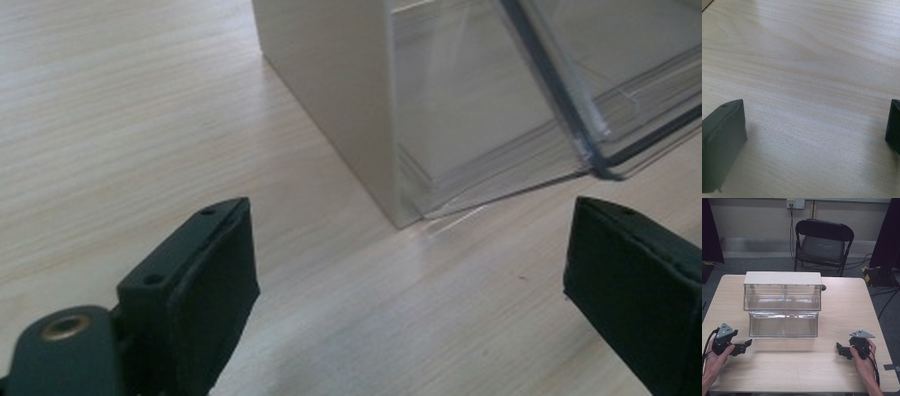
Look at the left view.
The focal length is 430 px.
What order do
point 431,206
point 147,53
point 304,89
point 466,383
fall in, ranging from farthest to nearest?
point 147,53 → point 304,89 → point 431,206 → point 466,383

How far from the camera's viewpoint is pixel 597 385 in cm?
12.8

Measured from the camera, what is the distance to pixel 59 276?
149mm

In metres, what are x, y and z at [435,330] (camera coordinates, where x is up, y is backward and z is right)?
(-0.043, -0.138, 0.028)

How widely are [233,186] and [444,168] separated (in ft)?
0.283

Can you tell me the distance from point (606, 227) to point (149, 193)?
0.156 meters

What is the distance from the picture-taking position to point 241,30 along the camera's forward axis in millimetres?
232

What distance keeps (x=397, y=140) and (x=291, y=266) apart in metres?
0.058

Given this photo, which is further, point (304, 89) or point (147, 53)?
point (147, 53)

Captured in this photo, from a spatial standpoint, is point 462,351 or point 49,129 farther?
point 49,129

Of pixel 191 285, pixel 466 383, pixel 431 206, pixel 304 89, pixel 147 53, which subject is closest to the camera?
pixel 191 285

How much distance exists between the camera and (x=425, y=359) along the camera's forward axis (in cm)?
13.3

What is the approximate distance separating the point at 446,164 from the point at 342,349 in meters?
0.087

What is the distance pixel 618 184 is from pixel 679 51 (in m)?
0.114

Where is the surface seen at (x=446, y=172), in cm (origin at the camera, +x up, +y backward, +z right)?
(1.1, -17.5, 4.0)

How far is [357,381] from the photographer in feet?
0.423

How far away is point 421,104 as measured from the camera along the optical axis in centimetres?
20.0

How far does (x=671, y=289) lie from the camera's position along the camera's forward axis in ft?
0.219

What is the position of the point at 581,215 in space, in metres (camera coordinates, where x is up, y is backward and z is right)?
(-0.004, -0.089, 0.050)

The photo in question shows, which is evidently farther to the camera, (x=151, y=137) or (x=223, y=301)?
(x=151, y=137)

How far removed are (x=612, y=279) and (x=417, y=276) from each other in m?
0.075

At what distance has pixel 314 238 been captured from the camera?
15.8 centimetres

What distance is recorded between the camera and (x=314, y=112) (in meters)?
0.186
